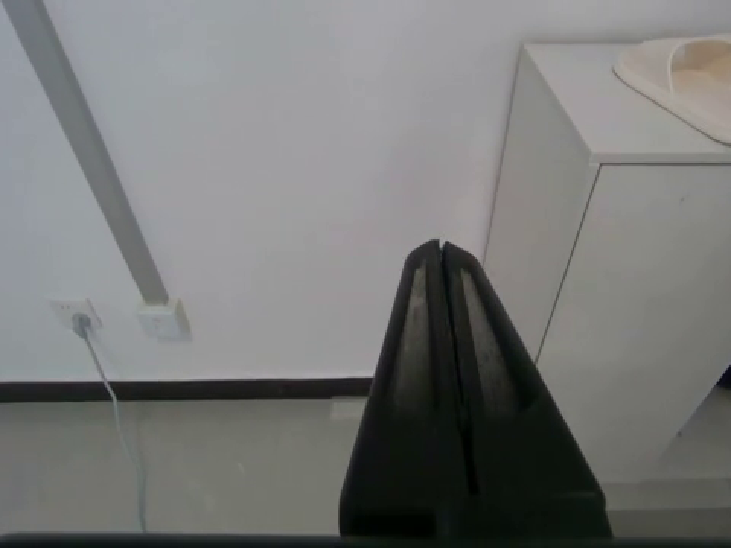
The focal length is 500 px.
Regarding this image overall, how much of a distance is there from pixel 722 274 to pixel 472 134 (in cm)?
32.5

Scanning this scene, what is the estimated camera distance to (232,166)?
658 mm

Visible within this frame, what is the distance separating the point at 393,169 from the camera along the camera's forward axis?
26.04 inches

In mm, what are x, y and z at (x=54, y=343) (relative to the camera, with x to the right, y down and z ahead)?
(-533, 119, 884)

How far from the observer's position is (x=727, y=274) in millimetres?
441

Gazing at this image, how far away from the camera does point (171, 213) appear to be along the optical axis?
0.707m

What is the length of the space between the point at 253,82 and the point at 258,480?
2.190ft

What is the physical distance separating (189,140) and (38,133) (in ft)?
0.580

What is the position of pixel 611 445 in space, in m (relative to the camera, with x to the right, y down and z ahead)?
(0.350, 0.244, 0.676)

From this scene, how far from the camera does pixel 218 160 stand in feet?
2.139

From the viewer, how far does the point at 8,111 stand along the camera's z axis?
611mm

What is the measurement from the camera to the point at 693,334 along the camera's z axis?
1.637 feet

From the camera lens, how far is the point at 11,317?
841 mm

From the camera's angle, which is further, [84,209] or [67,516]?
[67,516]

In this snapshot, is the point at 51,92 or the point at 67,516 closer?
the point at 51,92

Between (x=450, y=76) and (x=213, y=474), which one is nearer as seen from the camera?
(x=450, y=76)

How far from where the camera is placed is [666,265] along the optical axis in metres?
0.431

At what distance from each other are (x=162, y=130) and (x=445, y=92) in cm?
34.8

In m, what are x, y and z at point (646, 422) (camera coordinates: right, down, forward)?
(0.374, 0.198, 0.630)

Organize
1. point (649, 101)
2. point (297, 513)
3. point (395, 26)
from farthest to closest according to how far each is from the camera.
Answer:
point (297, 513)
point (395, 26)
point (649, 101)

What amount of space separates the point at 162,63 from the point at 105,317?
45.4 centimetres

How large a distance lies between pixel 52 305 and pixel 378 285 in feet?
1.710

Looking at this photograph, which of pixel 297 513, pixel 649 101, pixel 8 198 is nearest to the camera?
pixel 649 101
